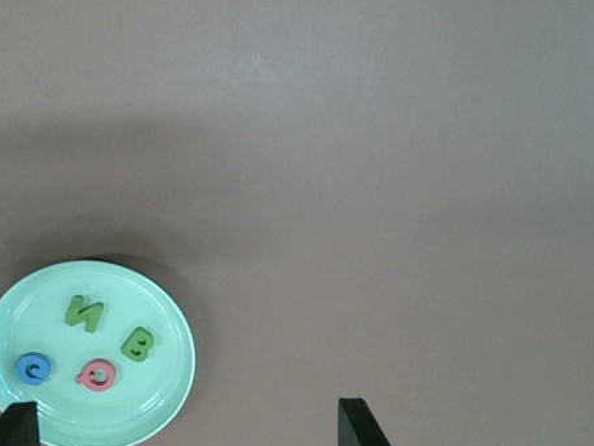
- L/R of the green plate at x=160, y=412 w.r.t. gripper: left
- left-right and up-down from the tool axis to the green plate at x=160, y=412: left 0.05 metres, down 0.17 metres
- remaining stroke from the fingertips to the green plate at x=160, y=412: 0.32 metres
